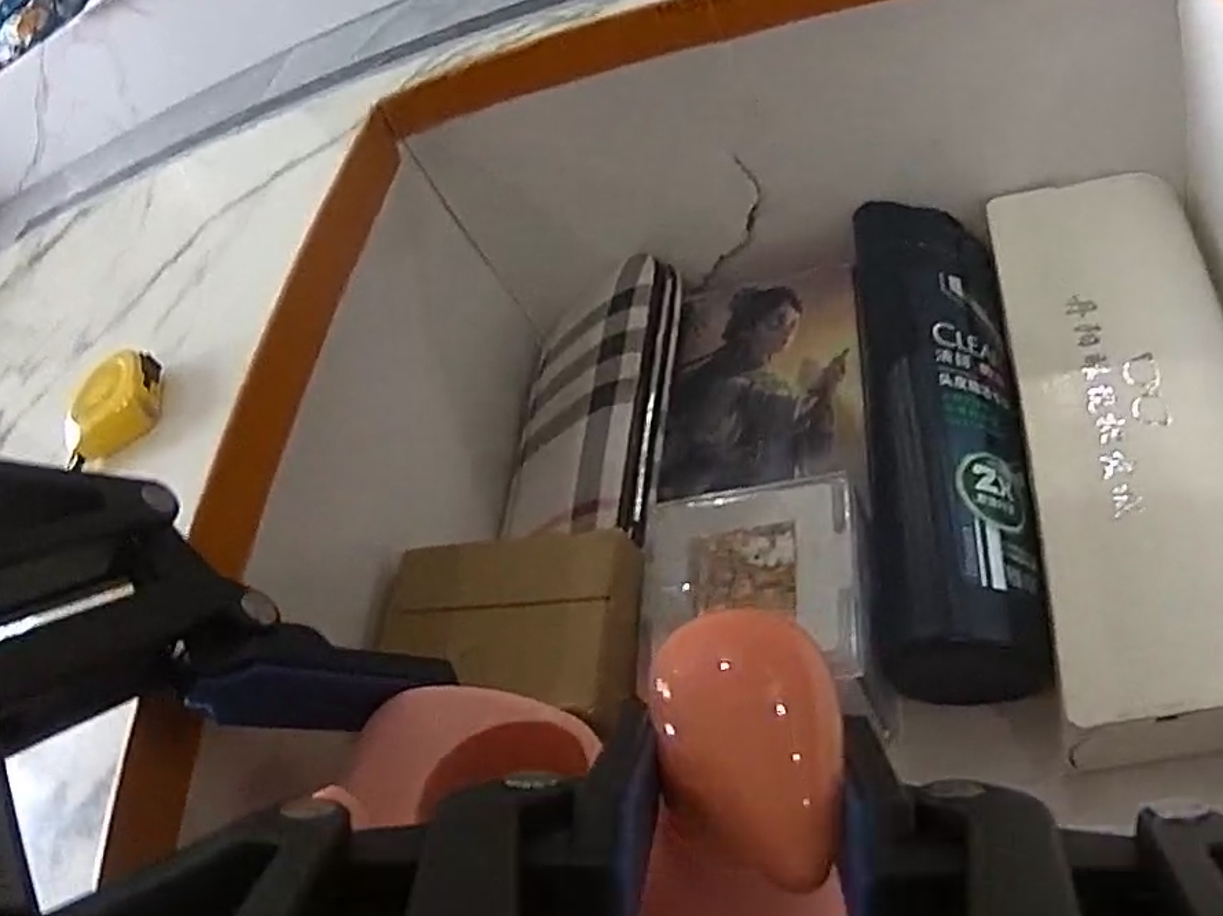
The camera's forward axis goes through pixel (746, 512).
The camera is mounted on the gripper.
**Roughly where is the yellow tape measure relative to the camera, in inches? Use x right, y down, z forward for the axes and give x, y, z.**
(-11.5, -1.7, 16.3)

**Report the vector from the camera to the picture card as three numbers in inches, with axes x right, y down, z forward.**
(0.2, -1.2, 10.8)

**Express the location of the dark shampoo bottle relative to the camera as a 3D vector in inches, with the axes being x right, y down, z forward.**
(1.9, -0.4, 9.2)

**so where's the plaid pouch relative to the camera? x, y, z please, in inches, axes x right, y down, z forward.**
(-1.6, -1.1, 10.7)

